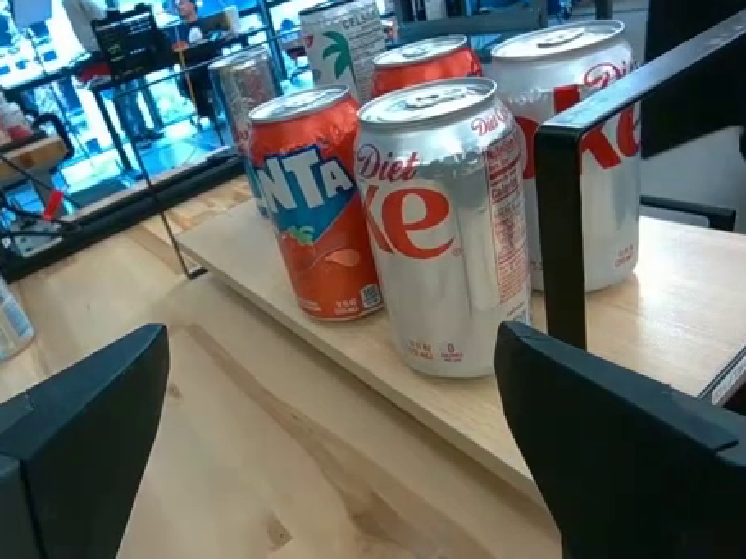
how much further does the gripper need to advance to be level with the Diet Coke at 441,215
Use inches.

4

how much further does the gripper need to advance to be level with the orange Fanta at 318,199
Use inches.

7

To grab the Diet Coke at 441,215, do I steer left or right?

right

